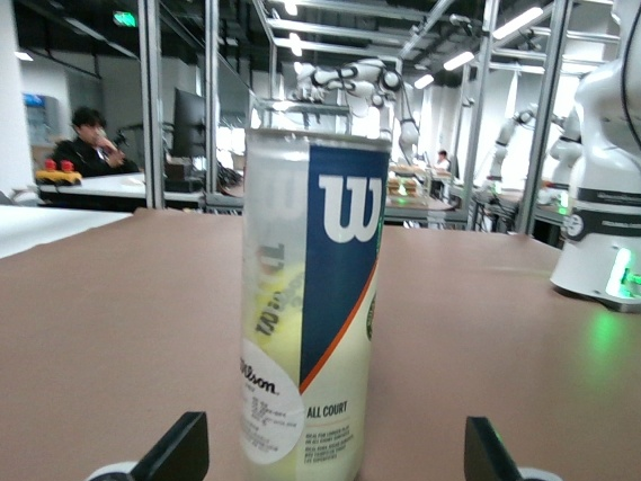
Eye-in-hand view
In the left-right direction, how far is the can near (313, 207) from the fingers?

1.3cm to the left

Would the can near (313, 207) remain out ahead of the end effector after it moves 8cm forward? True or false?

False

